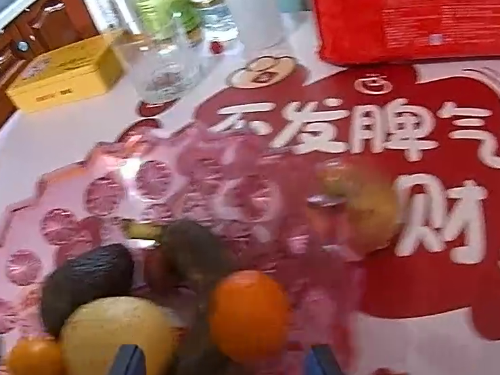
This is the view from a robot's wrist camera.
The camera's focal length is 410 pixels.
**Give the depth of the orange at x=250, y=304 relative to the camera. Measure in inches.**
Approx. 7.6 inches.

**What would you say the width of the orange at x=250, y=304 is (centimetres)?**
Approx. 4.0 centimetres.

